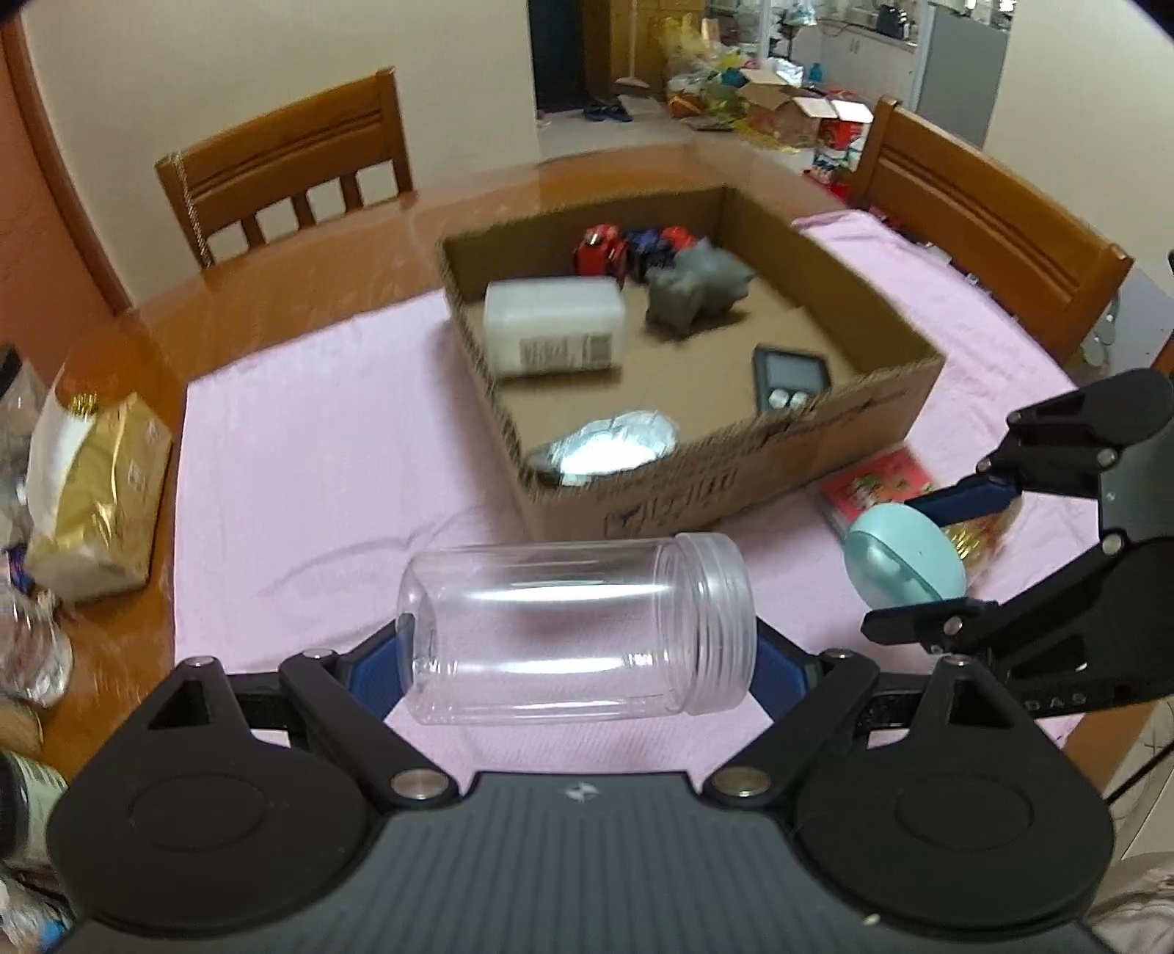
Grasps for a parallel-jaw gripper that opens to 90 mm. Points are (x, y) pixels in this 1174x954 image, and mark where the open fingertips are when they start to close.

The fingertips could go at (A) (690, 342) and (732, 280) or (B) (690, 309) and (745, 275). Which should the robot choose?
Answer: A

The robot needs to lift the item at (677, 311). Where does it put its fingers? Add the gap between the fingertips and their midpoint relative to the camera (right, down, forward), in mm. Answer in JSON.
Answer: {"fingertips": [[655, 324], [760, 303]], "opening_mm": 87, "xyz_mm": [89, -124, 354]}

